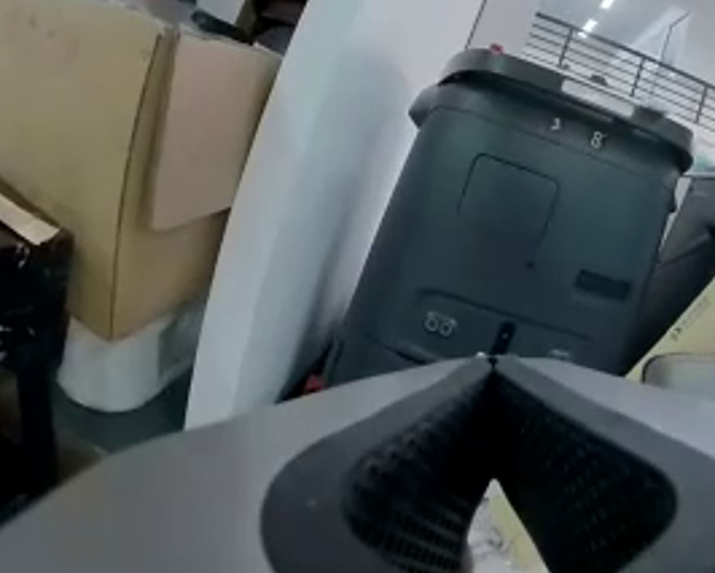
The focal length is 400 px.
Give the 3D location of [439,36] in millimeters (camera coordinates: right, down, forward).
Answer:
(225, -779, 1096)

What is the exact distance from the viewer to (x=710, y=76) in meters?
3.808

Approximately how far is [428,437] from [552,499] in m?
0.033

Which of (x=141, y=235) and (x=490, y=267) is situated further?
(x=490, y=267)

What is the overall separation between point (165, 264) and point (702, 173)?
1.247 m

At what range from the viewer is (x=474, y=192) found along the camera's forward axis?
656mm

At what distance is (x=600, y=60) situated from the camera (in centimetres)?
456.7

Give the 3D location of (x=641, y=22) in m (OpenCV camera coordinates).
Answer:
(3.933, -3.630, 3.935)

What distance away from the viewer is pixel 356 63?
0.649 metres

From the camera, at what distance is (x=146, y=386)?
1082 mm

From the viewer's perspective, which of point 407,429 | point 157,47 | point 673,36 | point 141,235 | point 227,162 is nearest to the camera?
point 407,429

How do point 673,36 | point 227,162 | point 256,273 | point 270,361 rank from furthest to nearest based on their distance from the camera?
point 673,36
point 270,361
point 256,273
point 227,162

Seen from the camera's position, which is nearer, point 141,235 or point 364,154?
point 141,235

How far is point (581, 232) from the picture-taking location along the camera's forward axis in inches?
24.76

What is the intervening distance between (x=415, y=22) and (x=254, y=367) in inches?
32.73

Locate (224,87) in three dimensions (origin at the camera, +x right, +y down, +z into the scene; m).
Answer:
(-0.204, -0.269, 0.546)

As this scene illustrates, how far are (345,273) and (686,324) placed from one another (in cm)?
109.5

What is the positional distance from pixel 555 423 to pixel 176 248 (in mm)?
674

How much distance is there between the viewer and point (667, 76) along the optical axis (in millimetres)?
4218

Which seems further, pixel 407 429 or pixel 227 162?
pixel 227 162

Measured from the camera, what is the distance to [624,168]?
1.910 feet

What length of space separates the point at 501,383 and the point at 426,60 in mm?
1201

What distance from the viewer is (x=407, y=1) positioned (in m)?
0.706
